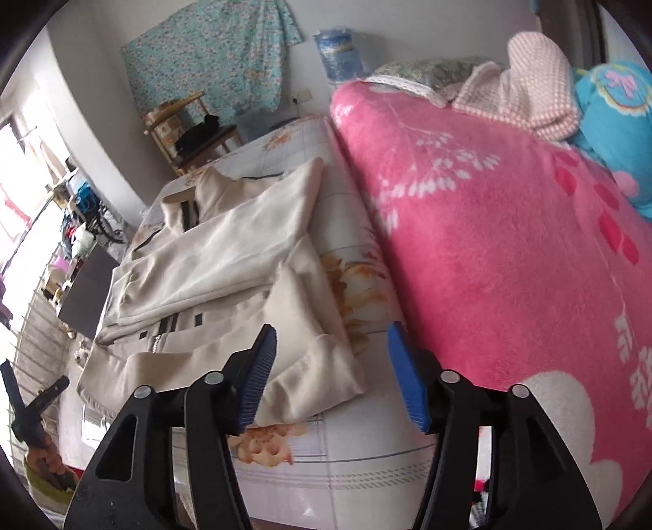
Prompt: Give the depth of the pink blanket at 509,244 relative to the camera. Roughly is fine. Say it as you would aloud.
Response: one hundred seventy-five millimetres

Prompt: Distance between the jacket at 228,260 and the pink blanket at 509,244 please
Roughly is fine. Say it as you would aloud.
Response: two hundred ninety-six millimetres

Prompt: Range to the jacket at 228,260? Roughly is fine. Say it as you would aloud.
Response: two hundred eighty-one millimetres

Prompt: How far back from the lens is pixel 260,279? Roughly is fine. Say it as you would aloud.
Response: two hundred fifty-four millimetres

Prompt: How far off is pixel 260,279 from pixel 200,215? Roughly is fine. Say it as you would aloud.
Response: two hundred fifty-nine millimetres

